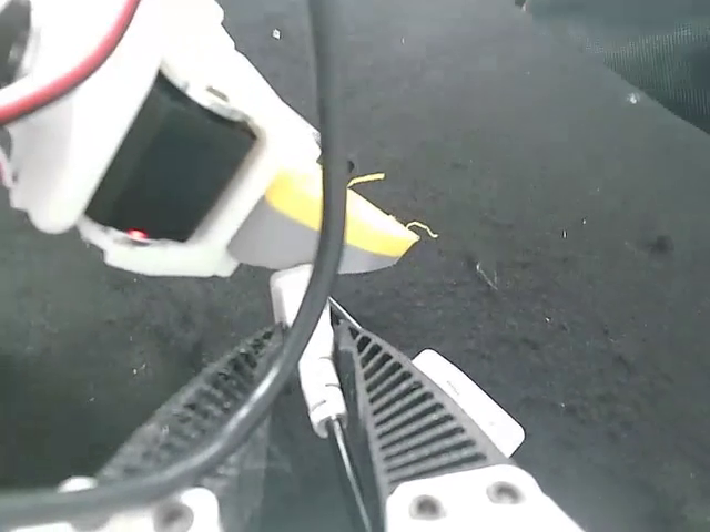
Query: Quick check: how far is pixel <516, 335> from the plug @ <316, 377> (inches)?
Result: about 5.9 inches
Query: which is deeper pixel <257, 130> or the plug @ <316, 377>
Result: the plug @ <316, 377>
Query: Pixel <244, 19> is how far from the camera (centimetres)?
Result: about 36.9 centimetres
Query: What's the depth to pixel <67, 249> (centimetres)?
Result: about 23.0 centimetres
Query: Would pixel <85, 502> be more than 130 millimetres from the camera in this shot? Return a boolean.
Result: false
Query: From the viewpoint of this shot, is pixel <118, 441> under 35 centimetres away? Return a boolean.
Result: true
